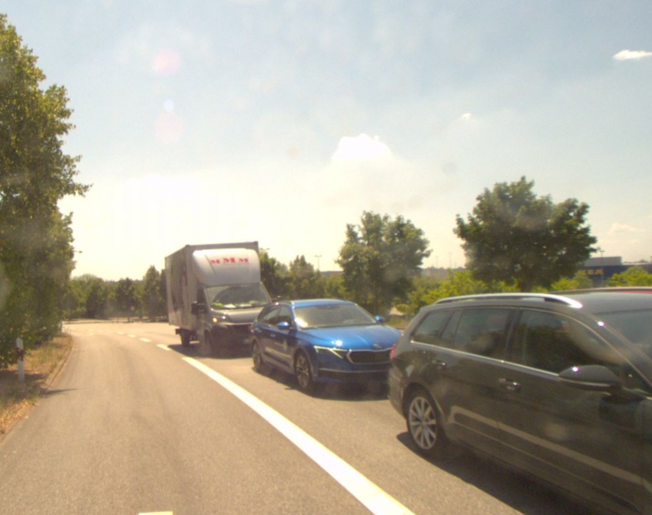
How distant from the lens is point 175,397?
8756 millimetres

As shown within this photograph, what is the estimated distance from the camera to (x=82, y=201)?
36.0ft

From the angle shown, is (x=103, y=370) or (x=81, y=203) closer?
(x=81, y=203)

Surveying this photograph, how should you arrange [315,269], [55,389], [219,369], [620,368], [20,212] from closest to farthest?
[620,368] < [55,389] < [20,212] < [219,369] < [315,269]

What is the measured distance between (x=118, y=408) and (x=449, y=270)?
57.3m

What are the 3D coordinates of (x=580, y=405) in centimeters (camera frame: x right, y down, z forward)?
(129, 82, 333)

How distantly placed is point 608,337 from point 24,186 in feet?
32.7

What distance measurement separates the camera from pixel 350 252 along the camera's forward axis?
44772 millimetres

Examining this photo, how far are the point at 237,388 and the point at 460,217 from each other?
30111 millimetres

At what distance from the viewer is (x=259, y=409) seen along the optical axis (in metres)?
7.87

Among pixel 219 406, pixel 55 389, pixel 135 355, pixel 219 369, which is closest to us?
pixel 219 406

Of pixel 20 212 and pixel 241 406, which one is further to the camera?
pixel 20 212

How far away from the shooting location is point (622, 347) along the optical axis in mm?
3865

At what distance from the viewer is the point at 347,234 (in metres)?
46.3

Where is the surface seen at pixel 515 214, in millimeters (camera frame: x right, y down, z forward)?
(10372, -2377, 36500)

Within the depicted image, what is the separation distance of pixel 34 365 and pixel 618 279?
160ft

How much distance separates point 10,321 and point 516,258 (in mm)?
31127

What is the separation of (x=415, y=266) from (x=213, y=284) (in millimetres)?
29162

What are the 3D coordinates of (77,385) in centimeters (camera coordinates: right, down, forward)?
(-524, 268, 1020)

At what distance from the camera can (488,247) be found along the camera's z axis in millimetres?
35877

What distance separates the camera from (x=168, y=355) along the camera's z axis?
15.7m

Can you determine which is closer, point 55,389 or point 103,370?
point 55,389

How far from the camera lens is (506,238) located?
36581mm
